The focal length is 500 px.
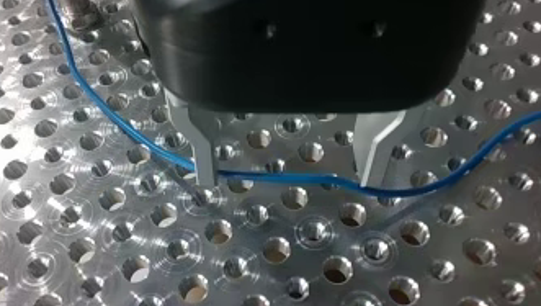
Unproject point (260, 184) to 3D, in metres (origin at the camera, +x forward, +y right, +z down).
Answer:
(0.174, -0.003, 0.011)

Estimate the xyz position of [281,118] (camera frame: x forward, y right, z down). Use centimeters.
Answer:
(19.0, 0.4, -1.3)

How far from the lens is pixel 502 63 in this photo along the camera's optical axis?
0.665 ft

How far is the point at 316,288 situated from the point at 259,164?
0.049 metres

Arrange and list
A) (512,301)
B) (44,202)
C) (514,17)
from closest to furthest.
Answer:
(512,301), (44,202), (514,17)

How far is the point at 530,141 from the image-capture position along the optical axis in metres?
0.181

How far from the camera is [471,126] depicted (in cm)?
18.5

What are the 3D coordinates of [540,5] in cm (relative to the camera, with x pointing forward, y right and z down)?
(22.1, 11.7, -6.4)

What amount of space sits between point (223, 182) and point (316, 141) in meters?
0.038

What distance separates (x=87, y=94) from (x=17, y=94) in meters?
0.030

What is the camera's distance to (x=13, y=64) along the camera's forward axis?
212 millimetres

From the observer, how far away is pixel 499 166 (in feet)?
0.575

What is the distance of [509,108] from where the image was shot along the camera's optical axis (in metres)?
0.190

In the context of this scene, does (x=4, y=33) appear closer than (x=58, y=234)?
No

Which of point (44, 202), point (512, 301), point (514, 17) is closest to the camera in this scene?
point (512, 301)

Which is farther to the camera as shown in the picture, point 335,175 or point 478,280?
point 335,175

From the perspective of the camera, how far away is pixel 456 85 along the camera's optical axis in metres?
0.196

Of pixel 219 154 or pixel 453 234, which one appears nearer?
pixel 453 234

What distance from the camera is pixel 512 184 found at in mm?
171

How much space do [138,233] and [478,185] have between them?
11.6cm

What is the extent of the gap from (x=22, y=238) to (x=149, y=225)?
0.043 meters

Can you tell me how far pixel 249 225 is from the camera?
16.5 cm
